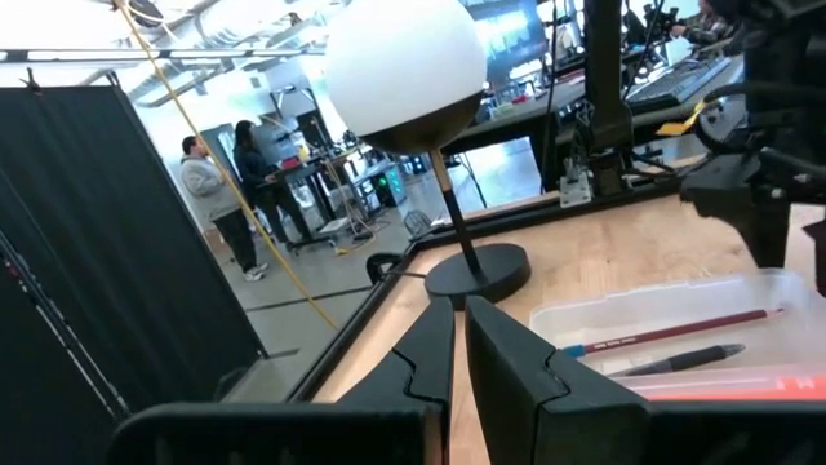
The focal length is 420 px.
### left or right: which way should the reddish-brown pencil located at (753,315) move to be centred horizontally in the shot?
left

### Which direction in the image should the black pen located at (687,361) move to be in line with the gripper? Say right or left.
left

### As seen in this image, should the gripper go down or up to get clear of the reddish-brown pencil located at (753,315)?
up

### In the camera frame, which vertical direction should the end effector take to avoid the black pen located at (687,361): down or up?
up

